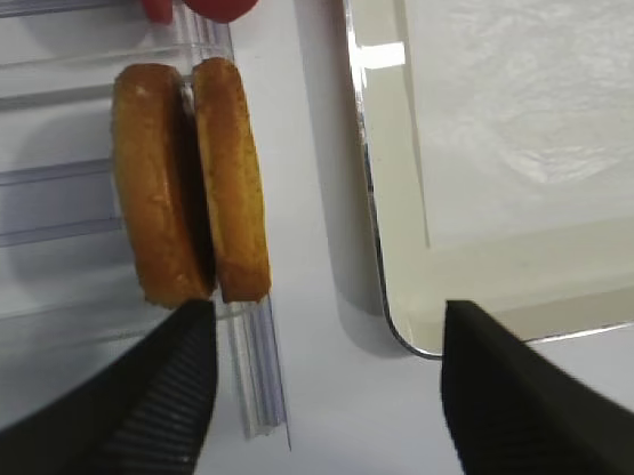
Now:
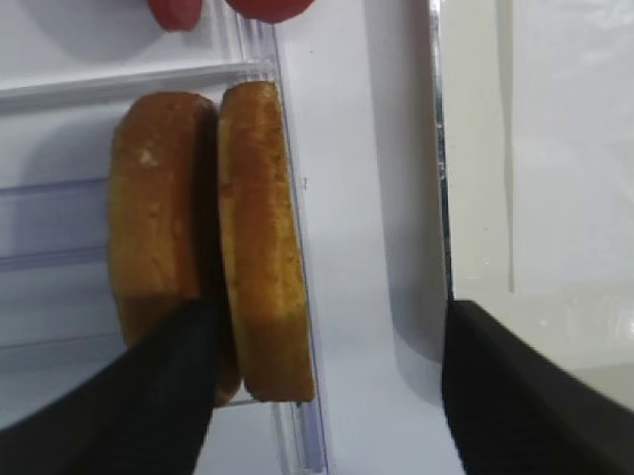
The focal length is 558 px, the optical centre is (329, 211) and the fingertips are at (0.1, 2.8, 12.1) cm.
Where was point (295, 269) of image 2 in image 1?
[253, 160]
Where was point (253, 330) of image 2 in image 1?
[224, 208]
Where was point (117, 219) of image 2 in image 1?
[120, 131]
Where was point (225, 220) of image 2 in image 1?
[201, 129]
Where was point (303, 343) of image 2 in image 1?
[260, 227]
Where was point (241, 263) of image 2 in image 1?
[214, 158]
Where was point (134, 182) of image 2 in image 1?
[132, 105]
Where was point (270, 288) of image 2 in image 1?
[236, 172]
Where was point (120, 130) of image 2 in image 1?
[119, 78]
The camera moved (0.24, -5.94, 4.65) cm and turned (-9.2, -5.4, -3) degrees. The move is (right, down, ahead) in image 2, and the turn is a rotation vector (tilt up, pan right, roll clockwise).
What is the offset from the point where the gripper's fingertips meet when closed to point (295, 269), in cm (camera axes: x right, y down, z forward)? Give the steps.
In image 1: (253, 160)
Lens distortion: small
Corrected for the turn = (253, 160) rotated by (9.2, 5.4, 3) degrees = (310, 66)
Shift in y = 66 − 269 = -203 px
Pixels from centre = 66 − 211 = -145 px
Depth = (focal length × move down − pixels from centre × move ahead) / shift = (558 × (-5.94) − (-145) × 4.65) / (-203) = (-3314.52 − (-674.25)) / (-203) = -2640.27 / (-203) = 13.0 cm
Right of the camera = (x − centre x) × depth / focal length = (295 − 329) × 13.0 / 558 = -0.8 cm
Down from the camera = (y − centre y) × depth / focal length = (269 − 211) × 13.0 / 558 = 1.4 cm
Offset = (right, down, depth) − fingertips = (-0.8, 1.4, 13.0) − (0.1, 2.8, 12.1) = (-0.9, -1.4, 0.9) cm
Between the fingers? maybe
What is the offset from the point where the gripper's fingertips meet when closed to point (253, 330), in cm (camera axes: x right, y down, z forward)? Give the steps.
In image 1: (224, 208)
Lens distortion: small
Corrected for the turn = (224, 208) rotated by (9.2, 5.4, 3) degrees = (279, 114)
Shift in y = 114 − 330 = -216 px
Pixels from centre = 114 − 211 = -97 px
Depth = (focal length × move down − pixels from centre × move ahead) / shift = (558 × (-5.94) − (-97) × 4.65) / (-216) = (-3314.52 − (-451.05)) / (-216) = -2863.47 / (-216) = 13.3 cm
Right of the camera = (x − centre x) × depth / focal length = (253 − 329) × 13.3 / 558 = -1.8 cm
Down from the camera = (y − centre y) × depth / focal length = (330 − 211) × 13.3 / 558 = 2.8 cm
Offset = (right, down, depth) − fingertips = (-1.8, 2.8, 13.3) − (0.1, 2.8, 12.1) = (-1.9, 0.0, 1.2) cm
Between the fingers? maybe
